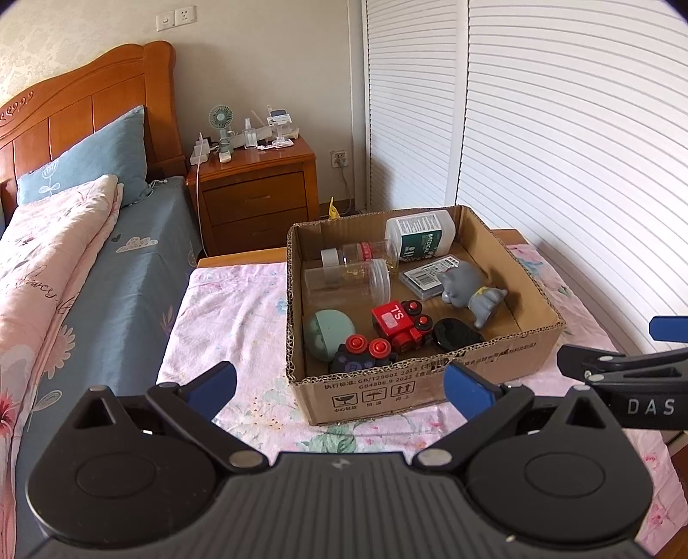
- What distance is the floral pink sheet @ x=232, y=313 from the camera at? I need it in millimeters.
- 391 millimetres
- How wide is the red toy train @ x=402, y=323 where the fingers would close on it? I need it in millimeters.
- 50 millimetres
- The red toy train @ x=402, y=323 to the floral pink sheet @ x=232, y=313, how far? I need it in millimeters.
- 215 millimetres
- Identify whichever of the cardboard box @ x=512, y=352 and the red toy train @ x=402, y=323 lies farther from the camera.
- the red toy train
